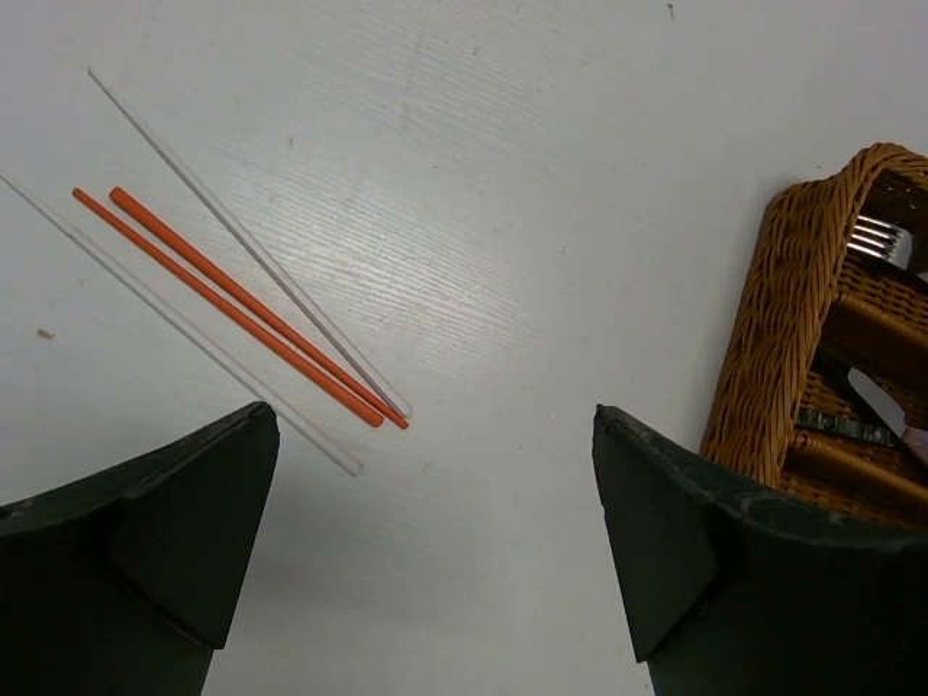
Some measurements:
Comparing the knife at pixel (880, 402) with the white chopstick at pixel (300, 297), the fingertips are nearer to the white chopstick.
Distance from the fingertips to the brown wicker tray at pixel (814, 293): 26.8 cm.
